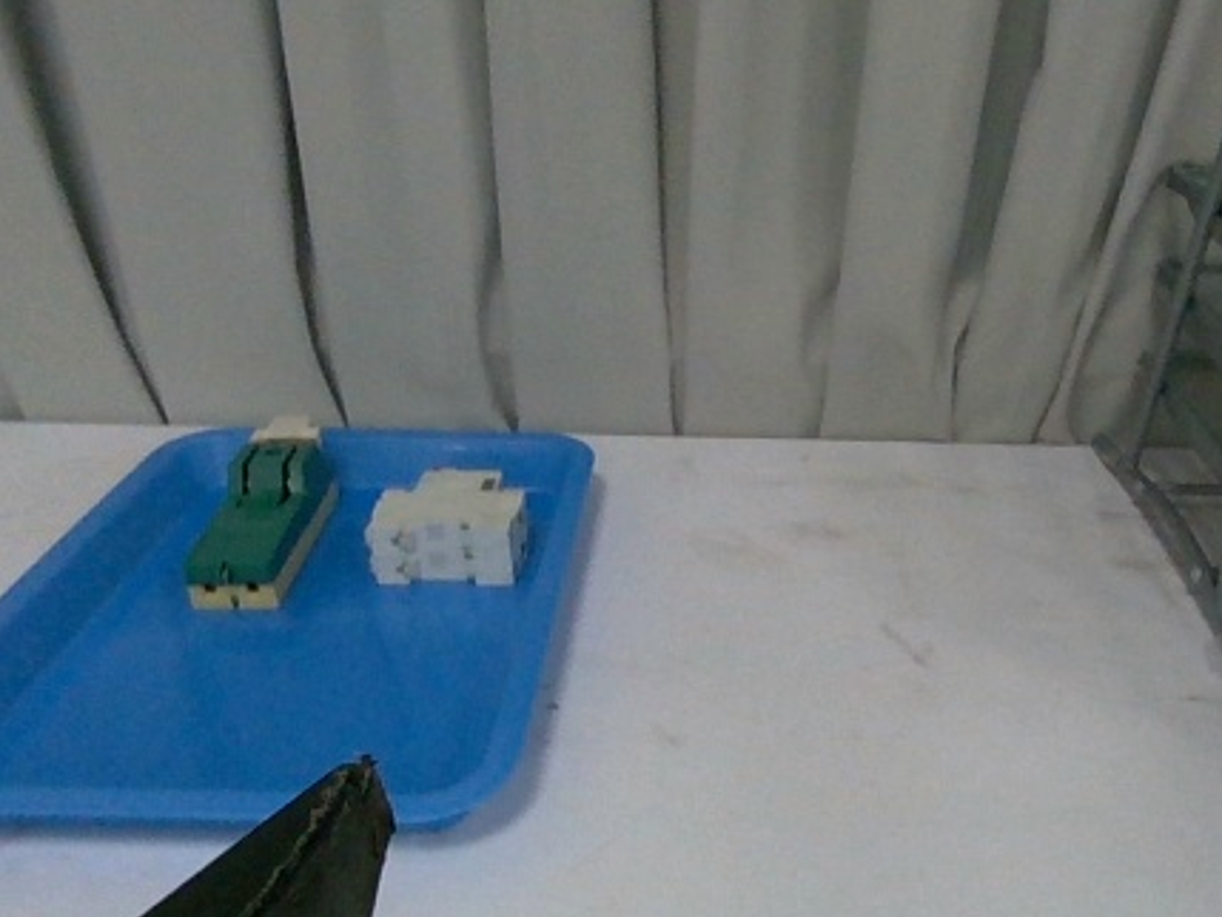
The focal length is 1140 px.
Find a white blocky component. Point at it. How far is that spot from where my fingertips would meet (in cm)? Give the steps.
Where the fingertips would meet: pixel (828, 774), depth ≈ 10.2 cm
White blocky component: pixel (448, 531), depth ≈ 58.2 cm
Forward = object depth − fingertip depth = 58.2 − 10.2 = 48.0 cm
Right of the fingertips ≈ -15.2 cm
Down from the fingertips ≈ -2.3 cm
Straight-line distance = √(forward² + right² + down²) = √(48.0² + (-15.2)² + (-2.3)²) = 50.4 cm
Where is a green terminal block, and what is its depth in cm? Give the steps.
Location: (263, 548)
Edge pixels: (224, 506), (312, 547)
Apparent span = √((312 − 224)² + (547 − 506)²) = 97 px
Real span ≈ 5.3 cm
Distance = focal length × real span ÷ apparent span = 1140 × 5.3 ÷ 97 = 62.3 cm
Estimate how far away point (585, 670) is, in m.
0.54
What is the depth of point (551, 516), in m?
0.65
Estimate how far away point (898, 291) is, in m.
0.69
